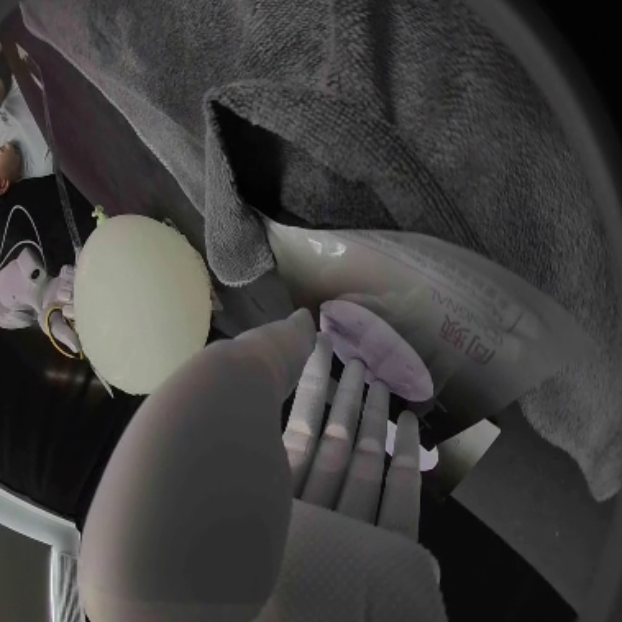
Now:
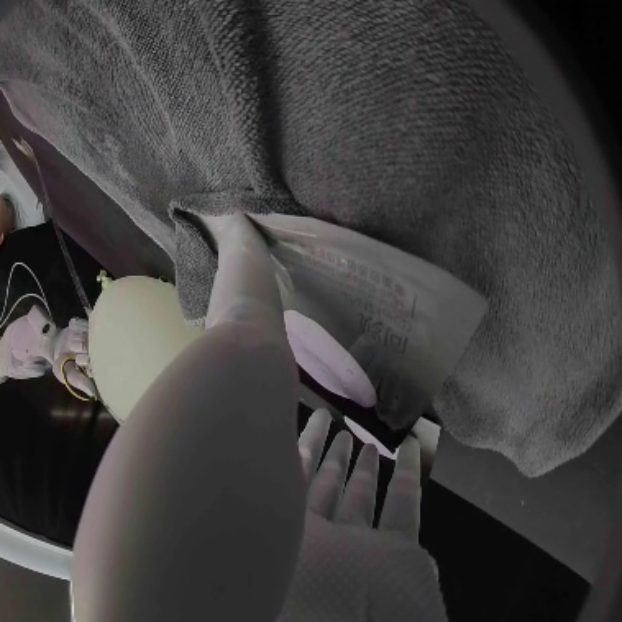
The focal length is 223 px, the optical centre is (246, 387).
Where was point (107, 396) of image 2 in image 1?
[88, 351]
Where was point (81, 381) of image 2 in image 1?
[66, 334]
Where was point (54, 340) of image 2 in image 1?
[44, 288]
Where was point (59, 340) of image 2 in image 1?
[49, 289]
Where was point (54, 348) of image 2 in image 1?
[43, 297]
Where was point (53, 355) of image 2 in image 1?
[41, 304]
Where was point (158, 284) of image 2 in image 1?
[157, 226]
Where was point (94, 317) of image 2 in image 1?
[82, 257]
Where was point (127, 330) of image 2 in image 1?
[117, 274]
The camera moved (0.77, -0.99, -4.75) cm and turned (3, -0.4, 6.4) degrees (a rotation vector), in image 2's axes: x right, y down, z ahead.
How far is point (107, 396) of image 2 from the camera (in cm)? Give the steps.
Same point in image 1: (88, 351)
Lens distortion: too large to triangulate
Depth ≈ 25.1 cm
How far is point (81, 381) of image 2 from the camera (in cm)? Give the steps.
Same point in image 1: (66, 334)
Lens distortion: too large to triangulate
Depth ≈ 32.3 cm
